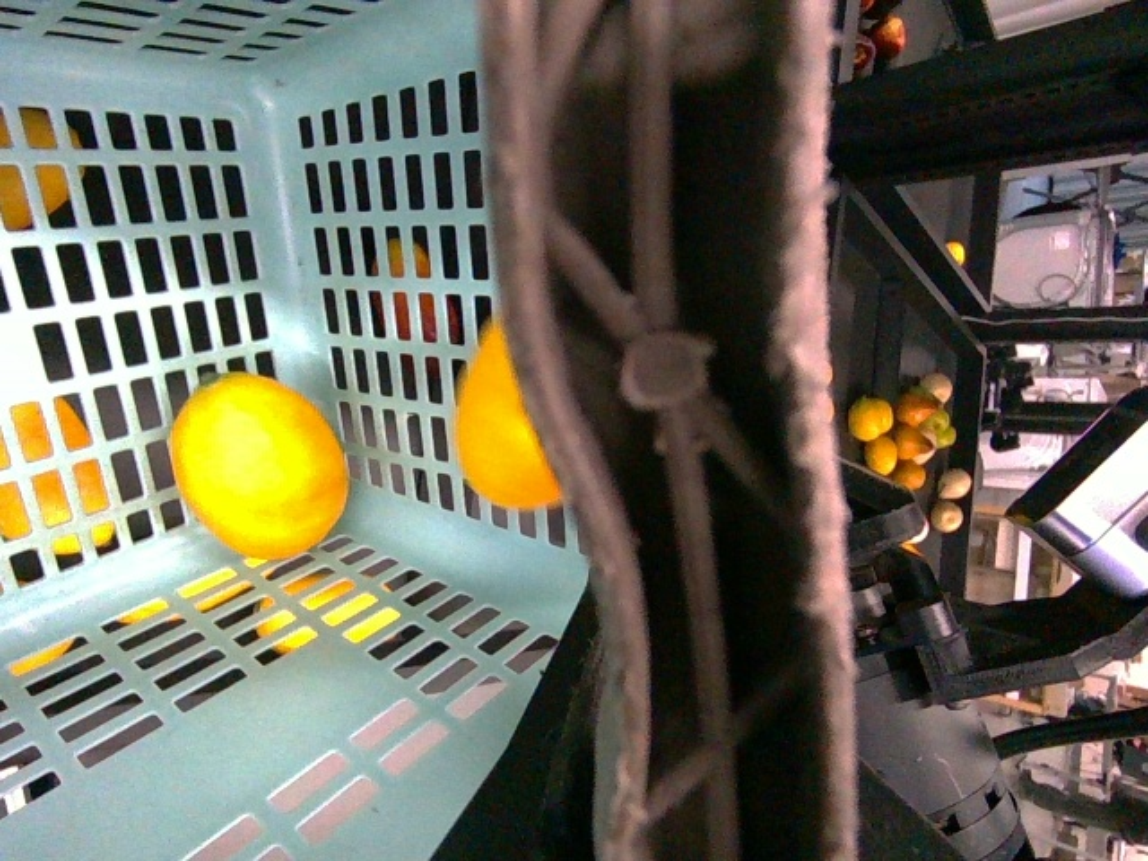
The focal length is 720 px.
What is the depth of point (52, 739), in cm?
23.2
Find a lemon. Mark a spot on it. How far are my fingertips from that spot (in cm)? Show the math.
Where the fingertips would meet: at (636, 591), depth ≈ 10.2 cm
Lemon: at (260, 463), depth ≈ 29.0 cm
Forward = object depth - fingertip depth = 29.0 - 10.2 = 18.8 cm
Right of the fingertips ≈ -13.6 cm
Down from the fingertips ≈ -1.2 cm
Straight-line distance = √(forward² + right² + down²) = √(18.8² + (-13.6)² + (-1.2)²) = 23.2 cm
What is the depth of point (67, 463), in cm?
27.3
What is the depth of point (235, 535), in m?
0.30
